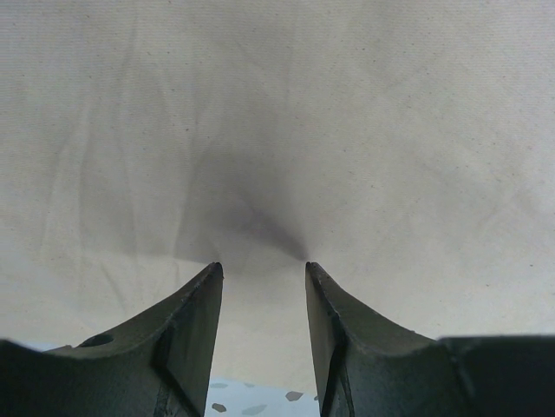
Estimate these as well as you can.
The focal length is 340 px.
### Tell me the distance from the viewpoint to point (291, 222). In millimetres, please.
Approx. 150 mm.

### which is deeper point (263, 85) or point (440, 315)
Point (440, 315).

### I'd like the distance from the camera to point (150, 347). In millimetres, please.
Approx. 65 mm.

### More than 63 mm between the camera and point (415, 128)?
Yes.

